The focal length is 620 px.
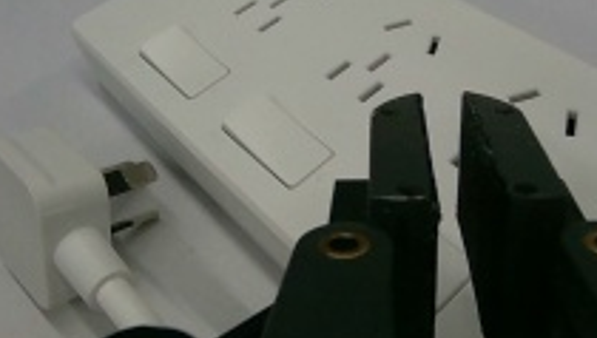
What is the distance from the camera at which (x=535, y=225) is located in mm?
68

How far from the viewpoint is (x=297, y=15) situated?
18.1 cm

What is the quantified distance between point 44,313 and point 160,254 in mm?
31

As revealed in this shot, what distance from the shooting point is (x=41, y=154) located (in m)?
0.153

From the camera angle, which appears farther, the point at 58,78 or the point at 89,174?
the point at 58,78

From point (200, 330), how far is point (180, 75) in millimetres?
67

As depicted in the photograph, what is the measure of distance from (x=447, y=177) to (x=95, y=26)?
128mm

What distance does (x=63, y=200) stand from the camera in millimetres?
144

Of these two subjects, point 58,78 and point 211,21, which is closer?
point 211,21

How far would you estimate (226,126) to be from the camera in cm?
15.9

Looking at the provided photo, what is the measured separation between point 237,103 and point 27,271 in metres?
0.063

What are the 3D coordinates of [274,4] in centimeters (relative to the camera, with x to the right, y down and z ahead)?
(-0.7, -5.0, 18.6)

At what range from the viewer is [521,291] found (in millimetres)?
70

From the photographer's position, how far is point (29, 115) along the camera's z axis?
8.56 inches

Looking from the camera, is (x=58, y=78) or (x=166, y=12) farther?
(x=58, y=78)

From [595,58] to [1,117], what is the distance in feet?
0.636

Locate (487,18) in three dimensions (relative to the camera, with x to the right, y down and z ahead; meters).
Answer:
(0.052, -0.041, 0.162)

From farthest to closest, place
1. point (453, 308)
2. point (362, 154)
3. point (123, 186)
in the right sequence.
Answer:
point (123, 186)
point (362, 154)
point (453, 308)

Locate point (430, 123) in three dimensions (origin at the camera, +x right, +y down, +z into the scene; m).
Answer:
(0.032, -0.011, 0.144)

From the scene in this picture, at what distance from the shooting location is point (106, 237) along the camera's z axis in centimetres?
15.1

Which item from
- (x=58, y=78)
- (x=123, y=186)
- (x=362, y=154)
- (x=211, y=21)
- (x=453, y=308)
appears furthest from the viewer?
(x=58, y=78)

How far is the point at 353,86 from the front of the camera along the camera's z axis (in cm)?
15.8

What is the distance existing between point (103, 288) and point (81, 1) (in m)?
0.154
